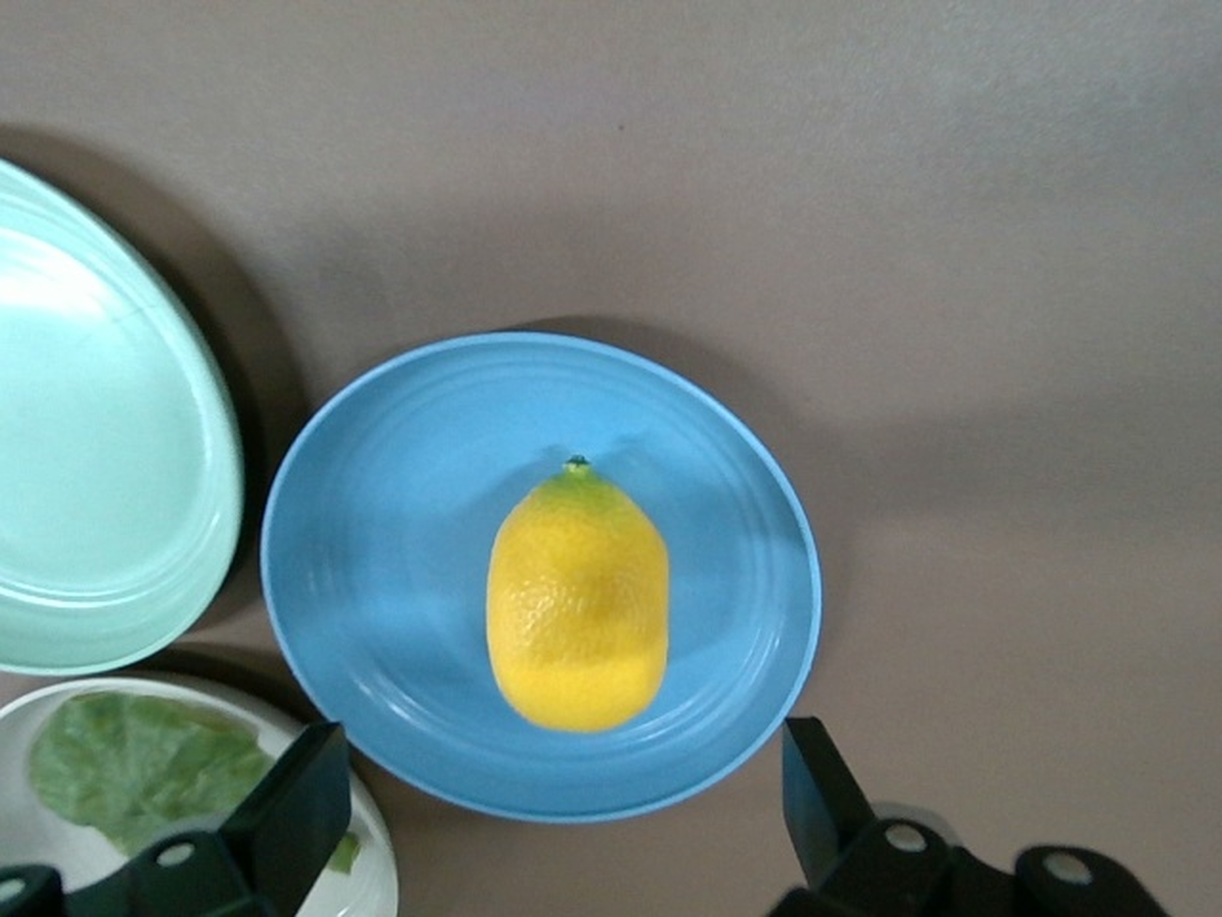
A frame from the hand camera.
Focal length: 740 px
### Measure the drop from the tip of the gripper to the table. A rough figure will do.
120 mm

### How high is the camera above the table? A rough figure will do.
249 mm

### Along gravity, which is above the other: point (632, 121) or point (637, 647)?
point (637, 647)

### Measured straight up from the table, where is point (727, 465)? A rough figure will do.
18 mm

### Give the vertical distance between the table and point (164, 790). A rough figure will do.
19 mm

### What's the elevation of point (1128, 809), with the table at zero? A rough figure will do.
0 mm

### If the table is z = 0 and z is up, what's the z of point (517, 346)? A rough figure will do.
17 mm

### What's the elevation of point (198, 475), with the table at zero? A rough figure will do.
15 mm

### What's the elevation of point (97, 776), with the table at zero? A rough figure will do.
19 mm

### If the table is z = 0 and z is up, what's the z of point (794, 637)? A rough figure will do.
23 mm

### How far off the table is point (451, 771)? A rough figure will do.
19 mm

